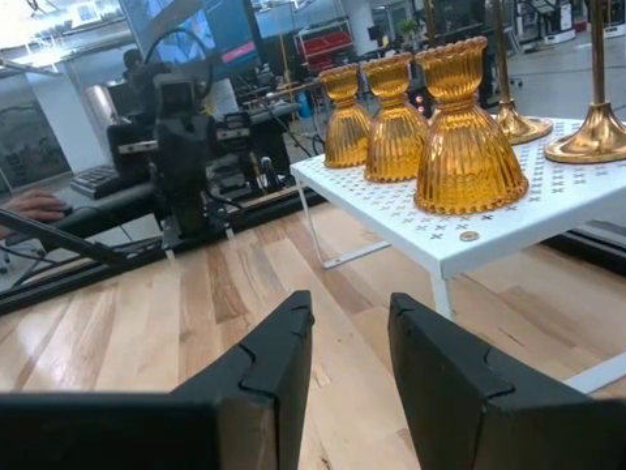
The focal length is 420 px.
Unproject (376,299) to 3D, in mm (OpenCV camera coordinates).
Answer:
(65, 67, 439)

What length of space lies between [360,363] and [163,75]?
447 millimetres

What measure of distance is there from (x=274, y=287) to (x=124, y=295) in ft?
0.83

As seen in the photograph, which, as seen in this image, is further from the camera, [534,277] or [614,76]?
[614,76]

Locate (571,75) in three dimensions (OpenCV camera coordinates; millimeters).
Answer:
(3183, -1965, 5177)

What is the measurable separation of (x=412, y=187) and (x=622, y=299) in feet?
0.67

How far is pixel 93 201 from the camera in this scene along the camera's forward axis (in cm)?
103.0

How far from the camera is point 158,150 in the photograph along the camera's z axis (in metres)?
0.56

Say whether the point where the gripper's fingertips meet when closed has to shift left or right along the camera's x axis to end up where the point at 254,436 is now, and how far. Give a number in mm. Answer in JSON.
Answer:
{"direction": "left", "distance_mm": 17}

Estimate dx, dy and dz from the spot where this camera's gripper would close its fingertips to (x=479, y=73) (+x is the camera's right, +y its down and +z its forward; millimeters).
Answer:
(84, -110, 130)

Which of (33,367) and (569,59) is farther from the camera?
(569,59)

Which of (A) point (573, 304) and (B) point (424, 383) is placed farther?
(A) point (573, 304)

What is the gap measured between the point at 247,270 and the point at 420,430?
0.52 metres

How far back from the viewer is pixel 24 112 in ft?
12.57

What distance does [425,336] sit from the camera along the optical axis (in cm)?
7.8

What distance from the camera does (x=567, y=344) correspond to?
1.035ft

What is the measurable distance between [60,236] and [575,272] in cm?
71.1

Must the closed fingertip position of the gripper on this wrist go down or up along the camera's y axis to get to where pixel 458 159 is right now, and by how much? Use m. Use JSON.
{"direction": "up", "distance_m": 0.062}

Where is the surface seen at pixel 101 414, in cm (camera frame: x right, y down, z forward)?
(-1.8, 1.5, 3.5)

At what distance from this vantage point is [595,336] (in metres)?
0.32

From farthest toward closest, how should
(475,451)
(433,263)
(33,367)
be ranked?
(33,367), (433,263), (475,451)

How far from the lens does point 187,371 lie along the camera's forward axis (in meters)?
0.41

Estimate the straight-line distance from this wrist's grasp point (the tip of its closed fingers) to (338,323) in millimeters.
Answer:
316

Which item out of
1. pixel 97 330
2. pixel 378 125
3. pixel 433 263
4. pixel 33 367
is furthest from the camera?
pixel 97 330

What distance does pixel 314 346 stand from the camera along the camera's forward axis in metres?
0.39

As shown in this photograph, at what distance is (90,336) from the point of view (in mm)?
533

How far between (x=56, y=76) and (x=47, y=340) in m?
4.23
